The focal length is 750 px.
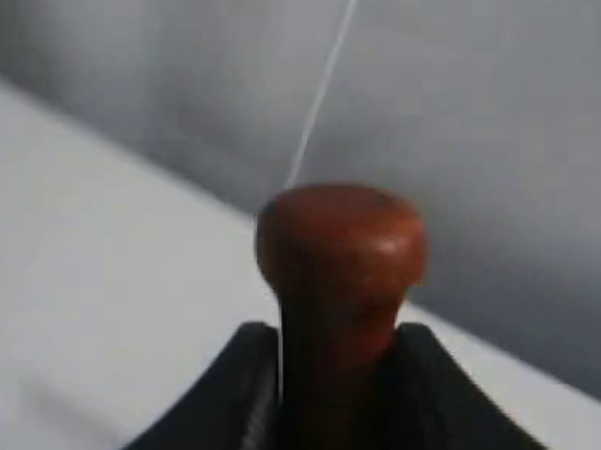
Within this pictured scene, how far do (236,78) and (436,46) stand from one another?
181mm

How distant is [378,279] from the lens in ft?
0.344

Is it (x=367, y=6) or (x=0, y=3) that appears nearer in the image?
(x=367, y=6)

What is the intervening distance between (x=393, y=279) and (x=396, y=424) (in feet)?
0.085

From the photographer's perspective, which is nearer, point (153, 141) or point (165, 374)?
point (165, 374)

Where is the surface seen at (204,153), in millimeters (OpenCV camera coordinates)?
(-91, -67, 713)

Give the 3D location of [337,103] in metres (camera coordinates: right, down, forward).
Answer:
(0.031, -0.103, 0.632)

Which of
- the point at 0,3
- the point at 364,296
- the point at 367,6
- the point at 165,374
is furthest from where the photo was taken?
the point at 0,3

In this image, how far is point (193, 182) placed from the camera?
73.8 centimetres

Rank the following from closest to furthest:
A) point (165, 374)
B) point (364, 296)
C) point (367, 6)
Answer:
point (364, 296), point (165, 374), point (367, 6)

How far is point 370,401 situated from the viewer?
0.090 metres

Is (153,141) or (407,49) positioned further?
(153,141)

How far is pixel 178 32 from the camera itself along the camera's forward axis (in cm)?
65.6

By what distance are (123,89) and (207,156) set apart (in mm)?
100

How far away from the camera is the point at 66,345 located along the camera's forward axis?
1.578 ft

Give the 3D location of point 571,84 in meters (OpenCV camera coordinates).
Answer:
(0.197, -0.102, 0.544)

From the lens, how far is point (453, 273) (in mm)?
660

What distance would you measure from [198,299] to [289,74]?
0.215 meters

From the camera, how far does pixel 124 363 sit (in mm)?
480

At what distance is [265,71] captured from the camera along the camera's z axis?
64.4 cm

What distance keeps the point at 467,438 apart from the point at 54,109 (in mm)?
736

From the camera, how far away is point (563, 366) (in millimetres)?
650

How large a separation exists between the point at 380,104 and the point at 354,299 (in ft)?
1.730
